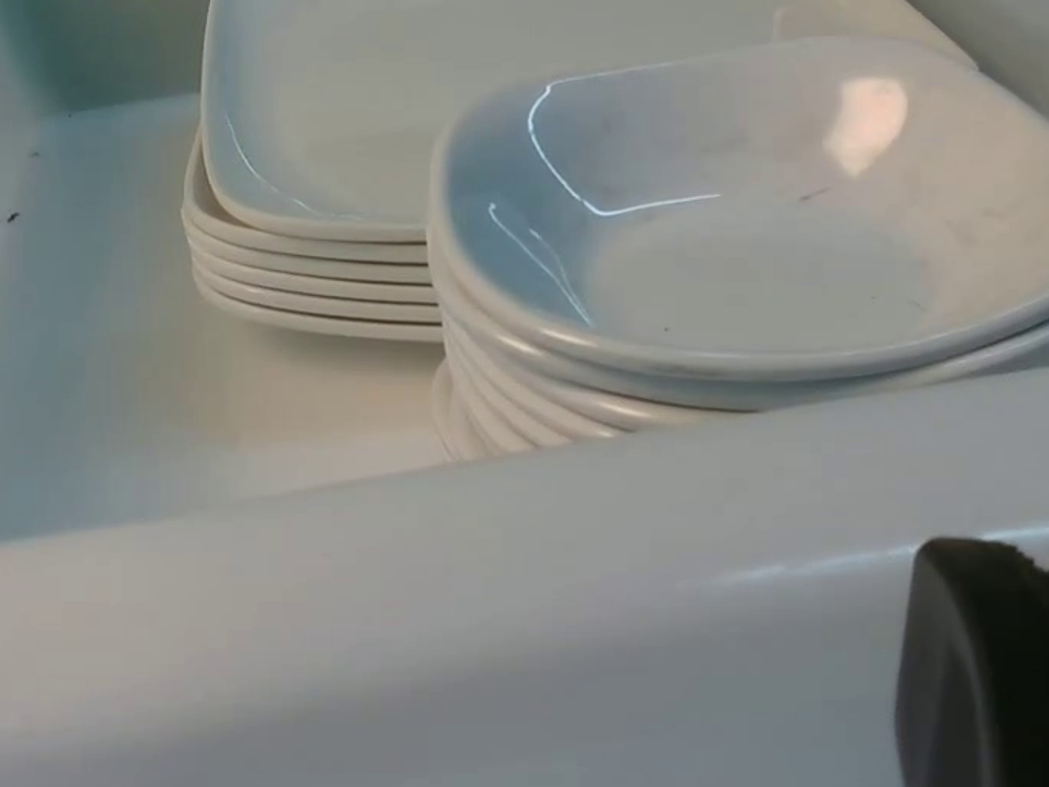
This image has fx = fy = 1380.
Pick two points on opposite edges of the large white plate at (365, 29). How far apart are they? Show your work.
Actual size ≈ 23.2 cm
Edges: (202, 116), (906, 1)
Size in pixels = √((906 − 202)² + (116 − 1)²) = 713 px
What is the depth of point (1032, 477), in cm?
15.0
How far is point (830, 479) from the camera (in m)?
0.15
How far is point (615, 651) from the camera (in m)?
0.14
